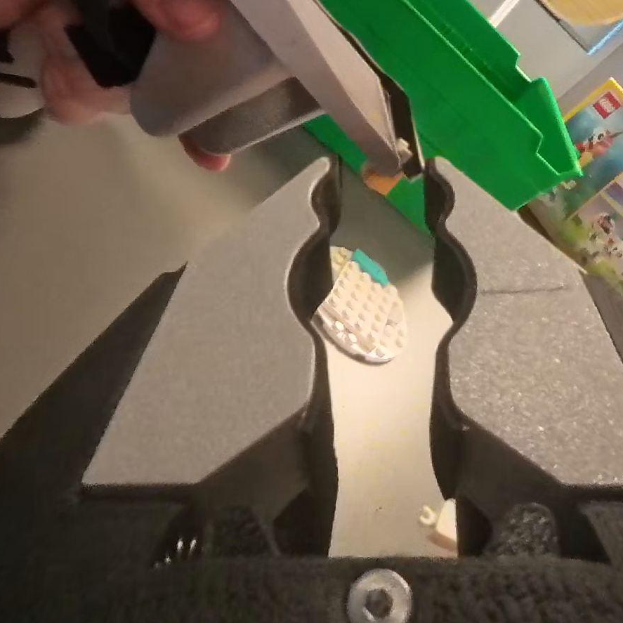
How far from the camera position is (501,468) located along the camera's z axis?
6.9cm

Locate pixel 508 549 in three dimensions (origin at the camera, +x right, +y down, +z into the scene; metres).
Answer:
(0.021, 0.023, 0.060)

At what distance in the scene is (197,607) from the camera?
5.7cm

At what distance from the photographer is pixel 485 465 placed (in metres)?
0.07

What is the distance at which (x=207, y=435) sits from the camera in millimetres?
75

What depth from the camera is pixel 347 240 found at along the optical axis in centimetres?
30.8

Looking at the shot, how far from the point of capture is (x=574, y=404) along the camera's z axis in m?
0.07

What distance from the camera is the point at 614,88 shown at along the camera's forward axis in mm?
488

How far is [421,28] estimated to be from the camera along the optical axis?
0.913 feet

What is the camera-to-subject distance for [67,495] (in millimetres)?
72
